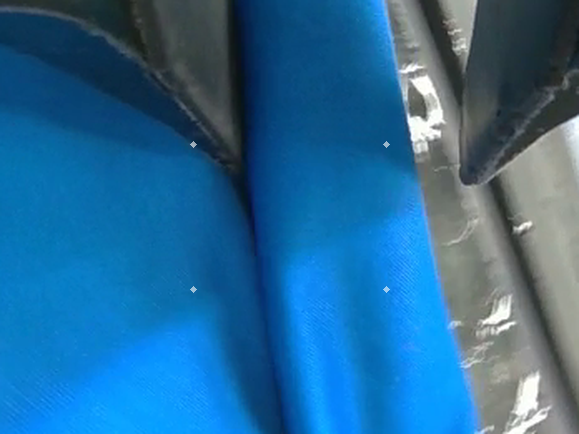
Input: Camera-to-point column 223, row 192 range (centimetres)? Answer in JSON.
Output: {"answer_cm": 14.0}
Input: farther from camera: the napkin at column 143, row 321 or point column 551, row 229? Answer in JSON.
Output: {"answer": "point column 551, row 229"}
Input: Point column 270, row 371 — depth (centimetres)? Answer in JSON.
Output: {"answer_cm": 13.7}
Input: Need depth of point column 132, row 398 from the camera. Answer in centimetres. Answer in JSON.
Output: {"answer_cm": 11.4}
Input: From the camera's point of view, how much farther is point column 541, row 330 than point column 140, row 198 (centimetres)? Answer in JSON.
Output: {"answer_cm": 15.1}
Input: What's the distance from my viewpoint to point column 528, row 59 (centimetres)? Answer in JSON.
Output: {"answer_cm": 9.6}
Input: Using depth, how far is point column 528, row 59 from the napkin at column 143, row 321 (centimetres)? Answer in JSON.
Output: {"answer_cm": 7.9}
